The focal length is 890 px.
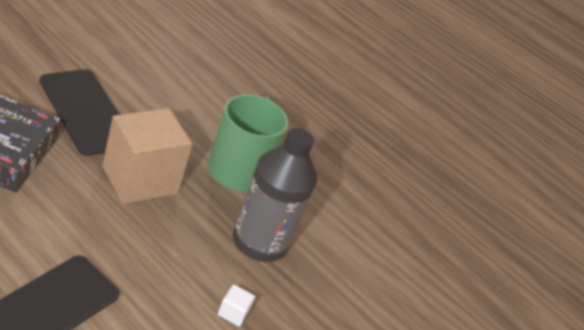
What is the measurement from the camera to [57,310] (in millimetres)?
865

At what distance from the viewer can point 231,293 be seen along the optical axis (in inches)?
36.44

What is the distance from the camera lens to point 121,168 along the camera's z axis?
39.22 inches

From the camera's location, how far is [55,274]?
896 millimetres

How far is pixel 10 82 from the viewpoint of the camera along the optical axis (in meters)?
1.106

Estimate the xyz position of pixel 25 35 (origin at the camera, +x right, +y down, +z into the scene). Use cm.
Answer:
(-36.7, -17.8, 118.8)

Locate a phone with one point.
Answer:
(81, 107)

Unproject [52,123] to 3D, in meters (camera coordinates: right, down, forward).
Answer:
(-0.282, -0.048, 1.022)

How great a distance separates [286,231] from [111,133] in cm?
23.0

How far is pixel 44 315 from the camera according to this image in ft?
2.808

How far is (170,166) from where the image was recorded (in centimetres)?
100.6

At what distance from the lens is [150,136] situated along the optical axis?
98.5 centimetres
